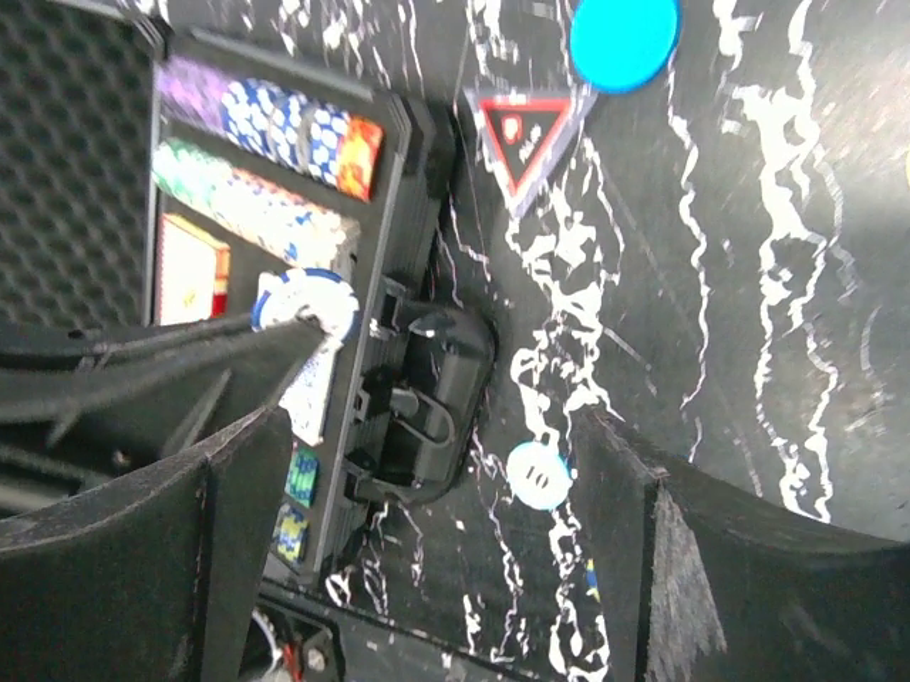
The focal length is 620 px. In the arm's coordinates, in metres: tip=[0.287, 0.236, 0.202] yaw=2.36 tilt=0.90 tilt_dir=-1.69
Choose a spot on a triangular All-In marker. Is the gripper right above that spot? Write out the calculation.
Triangular All-In marker: at (529, 121)
Where the gripper would land: (676, 319)
Offset right in the picture ≈ -0.074 m
Offset up in the picture ≈ 0.094 m
Picture right, in the arm's axes = (cos(yaw), sin(yaw)) = (cos(2.36), sin(2.36)) = (-0.710, 0.704)
Picture up, in the arm's axes = (-sin(yaw), cos(yaw)) = (-0.704, -0.710)
Move = offset right × picture right + offset up × picture up = -0.074 × (-0.710, 0.704) + 0.094 × (-0.704, -0.710) = (-0.014, -0.119) m
New position = tip + move = (0.287, 0.236) + (-0.014, -0.119) = (0.273, 0.117) m
Distance to move = √((-0.014)² + (-0.119)²) = 0.120 m
Lined up (within 0.02 m)? 0.120 ≥ 0.02, so no
